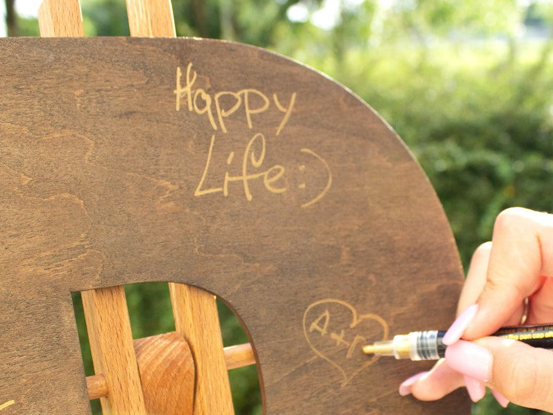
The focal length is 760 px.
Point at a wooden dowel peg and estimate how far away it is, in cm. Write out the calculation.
Pixel: (228, 353)
Opposite edges: (86, 380), (251, 349)
Size in pixels = sqrt((251 - 86)**2 + (380 - 349)**2) = 168 px
Physical size ~ 7.9 cm
Depth = focal length * physical size / size in pixels = 760 * 7.9 / 168 = 35.7 cm
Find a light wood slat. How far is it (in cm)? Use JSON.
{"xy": [115, 348], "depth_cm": 31.9}
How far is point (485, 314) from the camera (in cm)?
35.0
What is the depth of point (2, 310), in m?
0.284
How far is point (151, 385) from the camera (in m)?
0.337
